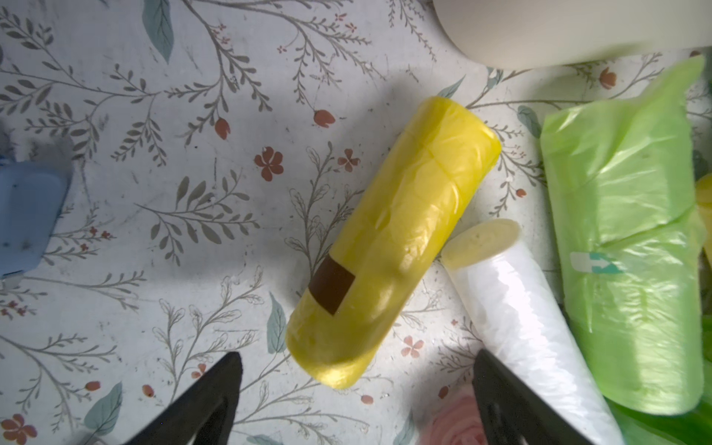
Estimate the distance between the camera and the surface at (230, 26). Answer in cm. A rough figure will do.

Somewhere near 14 cm.

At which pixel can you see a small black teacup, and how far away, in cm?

The camera can't see the small black teacup from here.

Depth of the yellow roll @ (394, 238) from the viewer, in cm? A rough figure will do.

I'd estimate 10 cm.

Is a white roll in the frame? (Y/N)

Y

